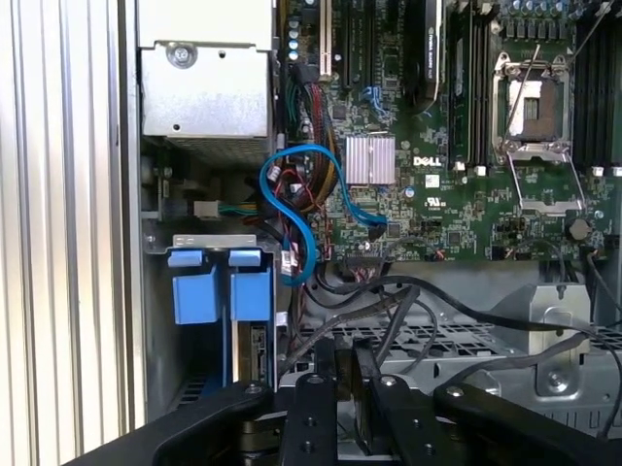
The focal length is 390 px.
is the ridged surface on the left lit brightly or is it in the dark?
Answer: it's brightly lit and looks nearly white in places.
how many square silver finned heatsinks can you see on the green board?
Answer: just one
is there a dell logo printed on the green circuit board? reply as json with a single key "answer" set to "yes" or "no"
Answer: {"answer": "yes"}
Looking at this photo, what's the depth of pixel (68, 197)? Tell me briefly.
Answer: About 34.1 centimeters.
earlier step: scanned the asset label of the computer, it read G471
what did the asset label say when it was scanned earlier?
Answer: it read G471
